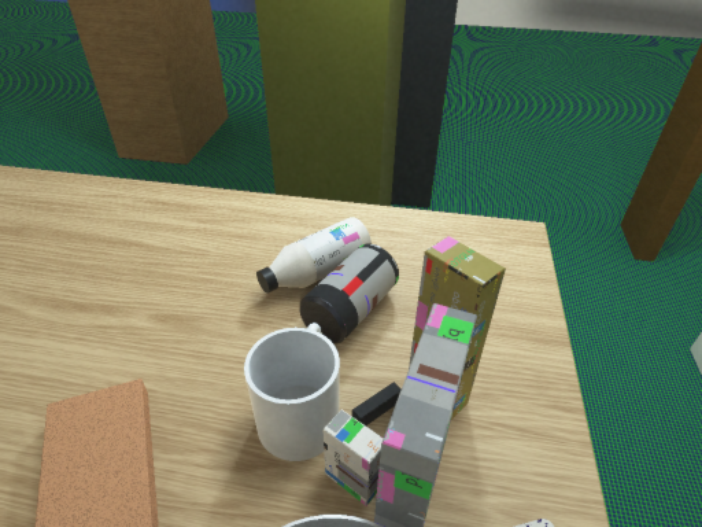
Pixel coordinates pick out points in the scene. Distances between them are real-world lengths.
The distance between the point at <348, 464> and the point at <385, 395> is 9.9 cm.
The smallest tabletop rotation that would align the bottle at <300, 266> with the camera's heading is 51°.
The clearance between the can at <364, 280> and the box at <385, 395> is 7.3 cm.
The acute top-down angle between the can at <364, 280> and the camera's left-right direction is 55°.
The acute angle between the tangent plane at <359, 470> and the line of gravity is 0°.
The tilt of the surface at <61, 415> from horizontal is 0°.
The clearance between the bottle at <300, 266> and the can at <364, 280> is 0.5 cm.
